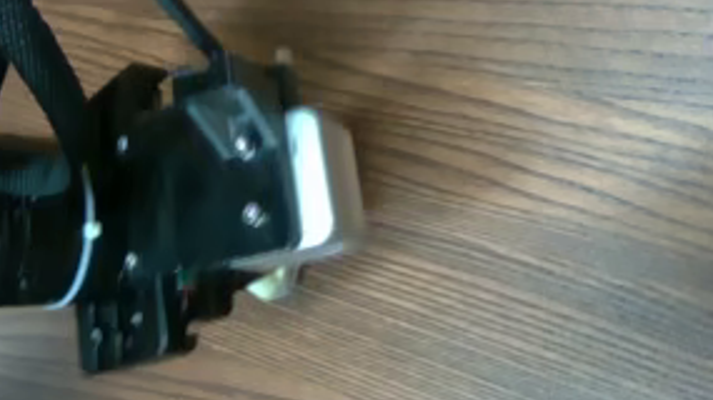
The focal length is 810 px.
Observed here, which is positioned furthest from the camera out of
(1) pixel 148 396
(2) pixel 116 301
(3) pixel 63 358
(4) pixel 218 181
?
(3) pixel 63 358

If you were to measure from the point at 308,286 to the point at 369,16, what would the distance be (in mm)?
131

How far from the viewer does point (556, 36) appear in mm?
324

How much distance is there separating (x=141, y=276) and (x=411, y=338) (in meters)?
0.149

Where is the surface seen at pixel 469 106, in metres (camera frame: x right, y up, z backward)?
(0.048, 0.040, -0.345)

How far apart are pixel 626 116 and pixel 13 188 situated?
0.222 m

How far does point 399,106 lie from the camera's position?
36.1 centimetres

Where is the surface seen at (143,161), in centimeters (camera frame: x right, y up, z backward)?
(-6.7, 1.2, -25.9)

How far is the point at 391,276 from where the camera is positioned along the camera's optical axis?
37.3 centimetres

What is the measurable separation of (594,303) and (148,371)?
25.2 cm

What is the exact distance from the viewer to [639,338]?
12.68 inches

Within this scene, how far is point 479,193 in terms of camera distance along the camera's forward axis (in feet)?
1.141

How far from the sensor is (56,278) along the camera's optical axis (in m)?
0.256

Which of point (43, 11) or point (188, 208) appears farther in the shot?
point (43, 11)

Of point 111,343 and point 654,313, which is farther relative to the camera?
point 654,313

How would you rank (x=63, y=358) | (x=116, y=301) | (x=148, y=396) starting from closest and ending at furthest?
(x=116, y=301) < (x=148, y=396) < (x=63, y=358)

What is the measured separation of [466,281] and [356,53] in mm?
113

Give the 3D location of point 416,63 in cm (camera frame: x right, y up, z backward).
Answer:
(2.6, 5.9, -35.4)

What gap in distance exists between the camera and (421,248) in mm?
364

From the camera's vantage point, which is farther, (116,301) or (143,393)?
(143,393)

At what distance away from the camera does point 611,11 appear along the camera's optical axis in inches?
12.34

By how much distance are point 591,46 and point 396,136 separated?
3.65 inches

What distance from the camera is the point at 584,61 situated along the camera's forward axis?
0.320m
